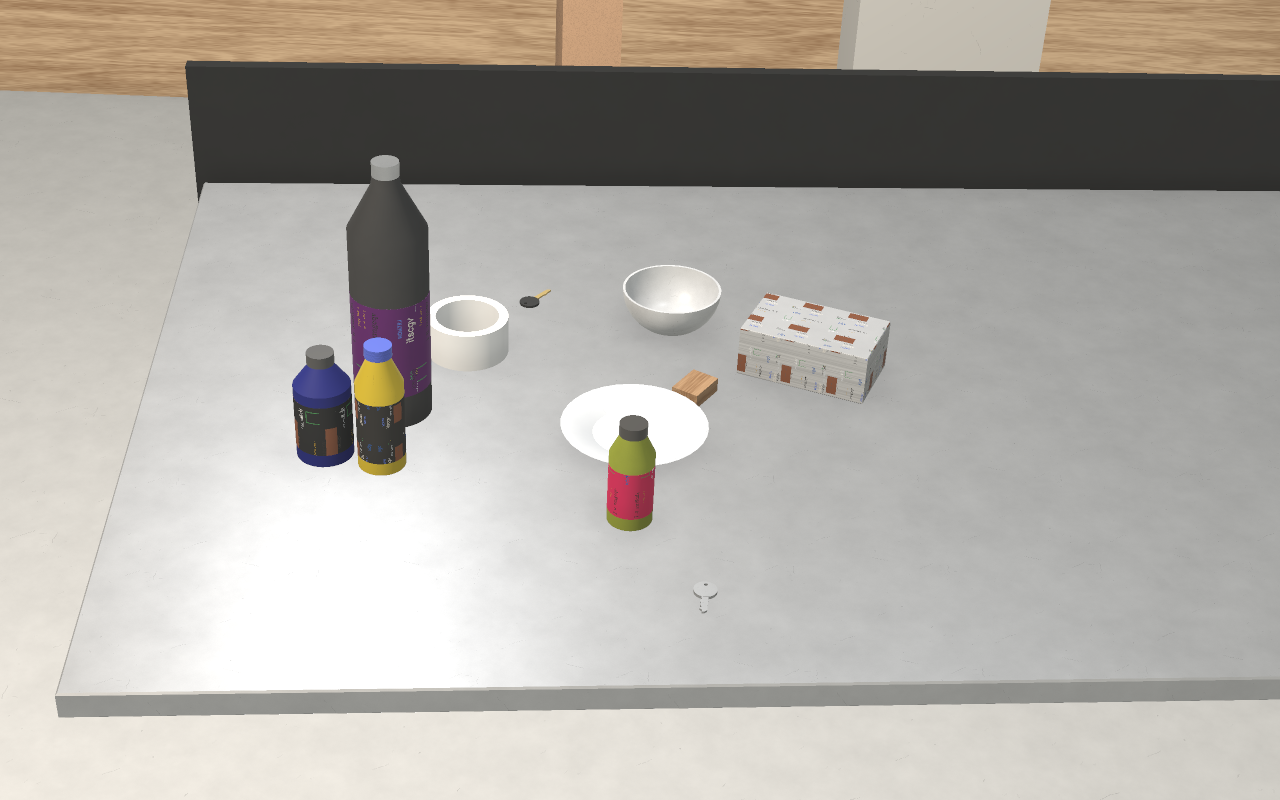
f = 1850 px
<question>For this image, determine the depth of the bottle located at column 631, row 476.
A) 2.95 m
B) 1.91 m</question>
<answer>B)</answer>
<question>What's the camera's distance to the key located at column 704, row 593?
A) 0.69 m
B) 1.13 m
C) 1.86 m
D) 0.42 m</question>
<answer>C)</answer>
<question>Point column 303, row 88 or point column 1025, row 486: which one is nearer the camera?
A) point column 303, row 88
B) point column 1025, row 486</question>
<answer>B)</answer>
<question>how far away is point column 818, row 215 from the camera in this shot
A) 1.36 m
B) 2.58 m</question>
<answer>B)</answer>
